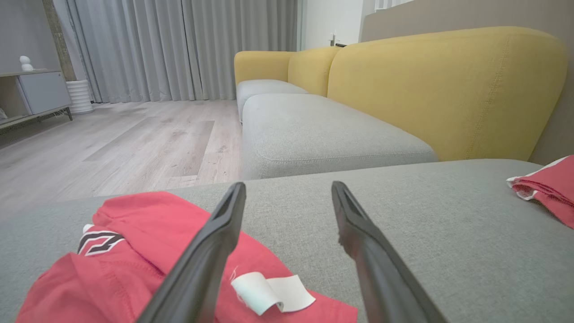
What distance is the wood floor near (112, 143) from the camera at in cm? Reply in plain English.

I'd estimate 154 cm.

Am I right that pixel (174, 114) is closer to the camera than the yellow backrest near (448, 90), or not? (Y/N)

N.

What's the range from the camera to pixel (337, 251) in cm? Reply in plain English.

Depth: 21 cm.

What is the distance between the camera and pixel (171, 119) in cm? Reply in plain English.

It's roughly 216 cm from the lens.

